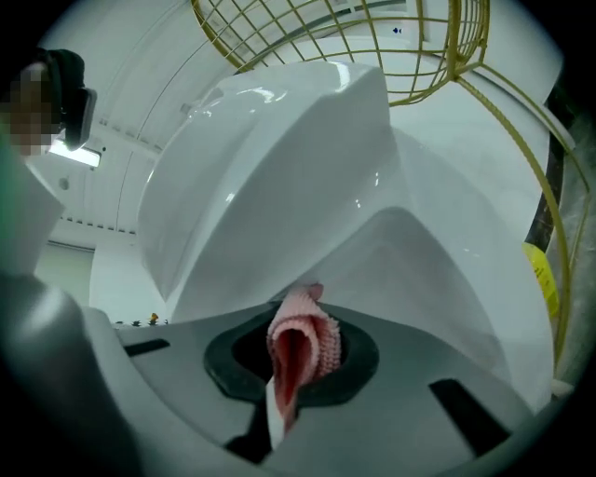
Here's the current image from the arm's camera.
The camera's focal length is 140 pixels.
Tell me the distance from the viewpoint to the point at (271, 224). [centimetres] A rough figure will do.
7cm

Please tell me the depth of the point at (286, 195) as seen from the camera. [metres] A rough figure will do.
0.06m

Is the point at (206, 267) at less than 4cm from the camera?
no

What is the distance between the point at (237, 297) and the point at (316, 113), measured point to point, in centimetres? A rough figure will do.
13cm

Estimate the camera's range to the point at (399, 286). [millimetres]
169mm

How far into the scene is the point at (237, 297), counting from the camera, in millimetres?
103mm

